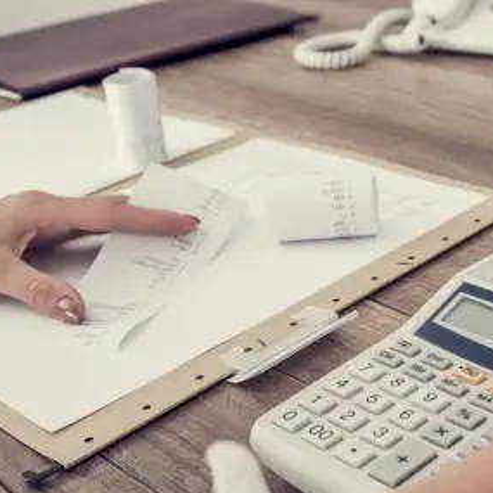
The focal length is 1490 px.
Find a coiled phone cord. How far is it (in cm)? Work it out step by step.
Position in the image: (364, 42)
Endpoints: (294, 59), (433, 23)
Span in pixels = √((433 − 294)² + (59 − 23)²) = 144 px
Real span ≈ 12.4 cm
Depth = focal length × real span / span in pixels = 1490 × 12.4 / 144 = 128.3 cm
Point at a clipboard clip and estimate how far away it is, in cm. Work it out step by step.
Position in the image: (286, 346)
Endpoints: (229, 377), (355, 312)
Span in pixels = √((355 − 229)² + (377 − 312)²) = 142 px
Real span ≈ 7.4 cm
Depth = focal length × real span / span in pixels = 1490 × 7.4 / 142 = 77.6 cm
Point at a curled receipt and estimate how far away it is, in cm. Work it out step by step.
Position in the image: (153, 258)
Endpoints: (80, 343), (211, 189)
Span in pixels = √((211 − 80)² + (343 − 189)²) = 202 px
Real span ≈ 11.8 cm
Depth = focal length × real span / span in pixels = 1490 × 11.8 / 202 = 87.0 cm
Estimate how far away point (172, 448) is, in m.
0.726
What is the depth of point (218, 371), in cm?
77.4
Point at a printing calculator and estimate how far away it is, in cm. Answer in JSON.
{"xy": [438, 384], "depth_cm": 71.0}
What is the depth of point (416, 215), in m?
0.931
